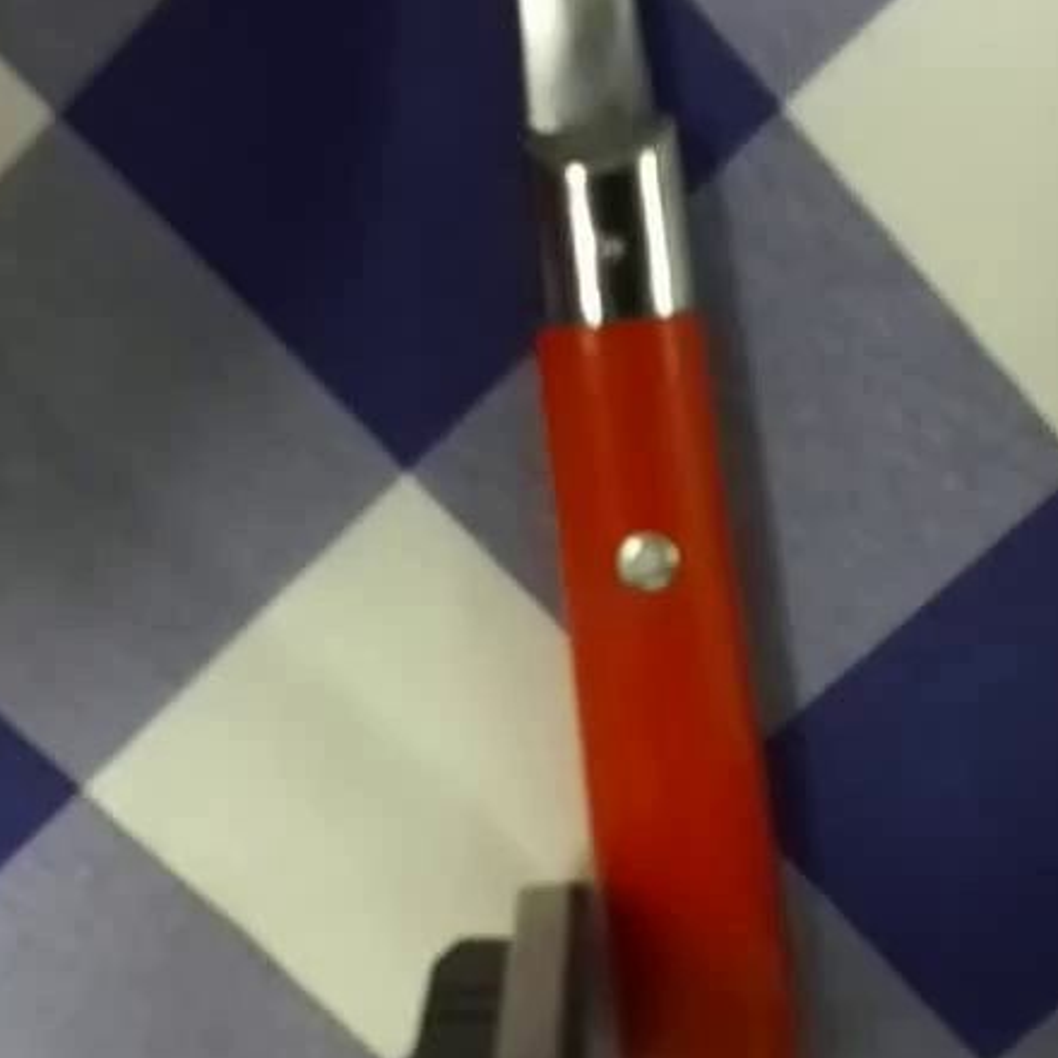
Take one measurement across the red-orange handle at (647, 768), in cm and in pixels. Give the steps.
Actual span ≈ 1.6 cm
Endpoints: (584, 776), (761, 755)
Span in the image = sqrt((761 - 584)^2 + (776 - 755)^2) = 178 px
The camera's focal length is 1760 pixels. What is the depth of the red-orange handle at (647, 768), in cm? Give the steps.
Distance = focal length * actual span / span in the image = 1760 * 1.6 / 178 = 15.8 cm
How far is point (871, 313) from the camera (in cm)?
14.9
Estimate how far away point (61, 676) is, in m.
0.160
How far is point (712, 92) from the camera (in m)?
0.143
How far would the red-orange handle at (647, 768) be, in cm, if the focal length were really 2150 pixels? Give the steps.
Distance = focal length * actual span / span in the image = 2150 * 1.6 / 178 = 19.3 cm
